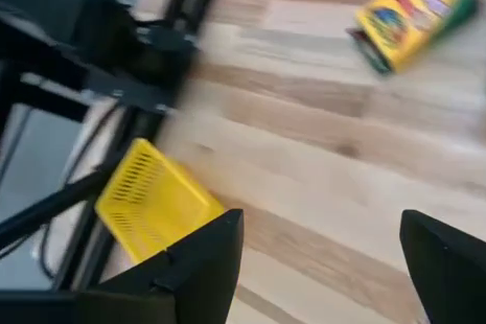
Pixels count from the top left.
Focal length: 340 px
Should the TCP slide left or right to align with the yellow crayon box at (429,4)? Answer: right
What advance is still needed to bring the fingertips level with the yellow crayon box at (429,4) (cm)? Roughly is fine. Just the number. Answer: 27
